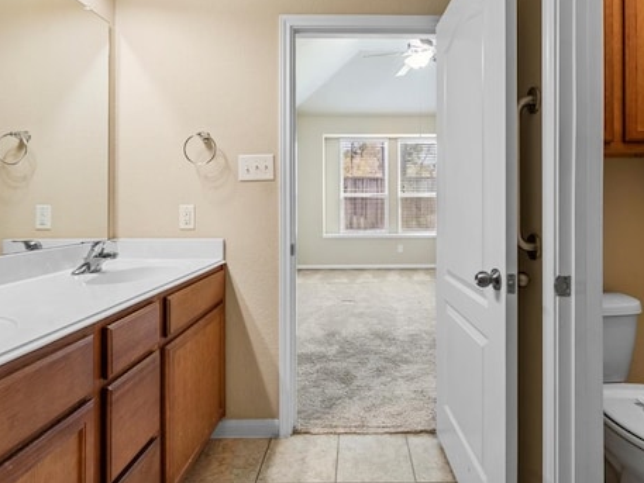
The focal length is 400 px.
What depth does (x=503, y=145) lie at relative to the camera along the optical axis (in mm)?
1055

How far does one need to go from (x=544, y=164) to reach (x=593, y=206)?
16 centimetres

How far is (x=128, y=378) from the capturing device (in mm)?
1211

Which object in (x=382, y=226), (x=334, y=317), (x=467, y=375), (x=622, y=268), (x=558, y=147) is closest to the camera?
(x=558, y=147)

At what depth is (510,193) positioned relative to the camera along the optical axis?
1.05 m

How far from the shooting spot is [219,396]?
1.99 meters

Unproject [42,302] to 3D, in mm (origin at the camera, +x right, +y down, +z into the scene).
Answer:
(-781, 167, 1217)

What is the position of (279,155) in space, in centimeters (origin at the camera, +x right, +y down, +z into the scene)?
(-20, -43, 198)

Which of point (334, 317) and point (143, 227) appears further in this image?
point (334, 317)

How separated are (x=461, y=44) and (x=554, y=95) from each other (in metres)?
0.63

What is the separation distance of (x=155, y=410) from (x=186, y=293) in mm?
409

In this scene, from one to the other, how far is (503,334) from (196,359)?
3.99 ft

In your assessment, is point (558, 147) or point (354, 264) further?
point (354, 264)

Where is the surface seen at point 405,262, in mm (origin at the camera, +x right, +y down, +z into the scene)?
(1469, 358, 6859)

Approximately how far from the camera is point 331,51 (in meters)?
4.18

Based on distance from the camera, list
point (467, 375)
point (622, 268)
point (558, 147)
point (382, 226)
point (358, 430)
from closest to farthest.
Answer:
point (558, 147) → point (467, 375) → point (622, 268) → point (358, 430) → point (382, 226)

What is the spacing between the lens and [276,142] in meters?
1.98

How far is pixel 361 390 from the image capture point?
246 cm

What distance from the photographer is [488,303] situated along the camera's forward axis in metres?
1.20

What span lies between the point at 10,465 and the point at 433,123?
6649 mm

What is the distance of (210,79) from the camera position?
79.0 inches

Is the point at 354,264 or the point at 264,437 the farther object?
the point at 354,264

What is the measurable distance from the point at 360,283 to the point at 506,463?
4.69 metres
